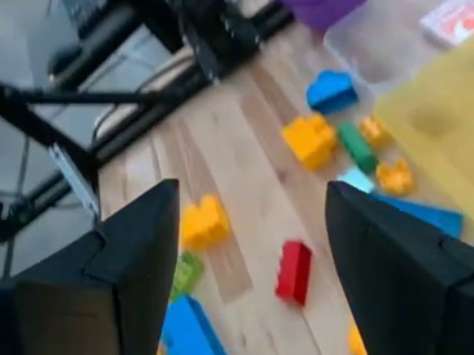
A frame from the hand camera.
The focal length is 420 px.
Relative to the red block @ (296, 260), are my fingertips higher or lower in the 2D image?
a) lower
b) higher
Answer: b)
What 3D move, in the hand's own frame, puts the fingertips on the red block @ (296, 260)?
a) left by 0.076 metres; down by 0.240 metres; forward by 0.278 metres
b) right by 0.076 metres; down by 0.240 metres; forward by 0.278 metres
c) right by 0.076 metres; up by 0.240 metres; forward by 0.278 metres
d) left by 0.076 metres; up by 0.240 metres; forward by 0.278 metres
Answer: b)
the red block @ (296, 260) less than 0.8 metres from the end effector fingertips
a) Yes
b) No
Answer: a)
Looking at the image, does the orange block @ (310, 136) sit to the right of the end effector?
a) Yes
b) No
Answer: a)
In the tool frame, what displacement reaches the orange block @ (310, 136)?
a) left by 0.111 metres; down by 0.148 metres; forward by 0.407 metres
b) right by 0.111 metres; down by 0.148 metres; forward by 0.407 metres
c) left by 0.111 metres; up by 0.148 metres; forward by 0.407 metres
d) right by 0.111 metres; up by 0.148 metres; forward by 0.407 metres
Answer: b)
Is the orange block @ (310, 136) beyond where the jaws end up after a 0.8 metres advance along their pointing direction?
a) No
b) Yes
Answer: a)
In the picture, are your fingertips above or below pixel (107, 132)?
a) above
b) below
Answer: b)
